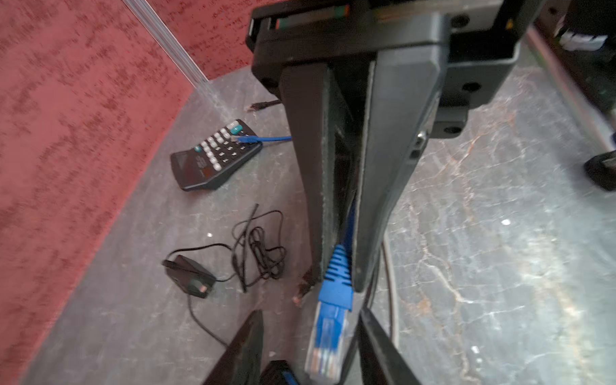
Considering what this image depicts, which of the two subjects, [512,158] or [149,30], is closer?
[512,158]

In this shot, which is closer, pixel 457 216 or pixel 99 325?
pixel 457 216

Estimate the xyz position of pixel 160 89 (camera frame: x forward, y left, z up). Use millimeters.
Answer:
(614, 393, 256)

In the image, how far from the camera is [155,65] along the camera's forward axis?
23.98 inches

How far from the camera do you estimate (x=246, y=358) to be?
72 millimetres

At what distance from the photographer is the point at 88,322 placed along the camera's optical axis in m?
0.346

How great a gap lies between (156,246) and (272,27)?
39.0 centimetres

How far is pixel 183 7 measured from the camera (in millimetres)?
577

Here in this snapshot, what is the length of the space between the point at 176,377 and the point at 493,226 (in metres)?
0.346

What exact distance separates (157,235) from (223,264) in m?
0.169

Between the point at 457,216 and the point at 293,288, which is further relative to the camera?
the point at 293,288

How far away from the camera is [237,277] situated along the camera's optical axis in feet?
0.922

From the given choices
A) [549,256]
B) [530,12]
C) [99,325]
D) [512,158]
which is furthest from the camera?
[99,325]

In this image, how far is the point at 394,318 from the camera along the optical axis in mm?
193

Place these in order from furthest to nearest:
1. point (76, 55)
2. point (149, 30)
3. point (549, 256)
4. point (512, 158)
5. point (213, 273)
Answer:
point (149, 30) → point (76, 55) → point (213, 273) → point (512, 158) → point (549, 256)

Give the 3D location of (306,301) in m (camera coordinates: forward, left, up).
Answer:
(0.232, 0.001, -0.103)

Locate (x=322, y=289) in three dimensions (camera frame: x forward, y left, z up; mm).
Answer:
(90, -6, -35)

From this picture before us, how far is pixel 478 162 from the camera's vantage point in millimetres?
233

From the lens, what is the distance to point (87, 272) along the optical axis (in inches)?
16.33

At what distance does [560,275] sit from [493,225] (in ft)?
0.164

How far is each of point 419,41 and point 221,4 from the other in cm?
67.2

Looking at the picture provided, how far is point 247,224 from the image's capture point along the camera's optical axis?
1.042 feet

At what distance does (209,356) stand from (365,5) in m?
0.303
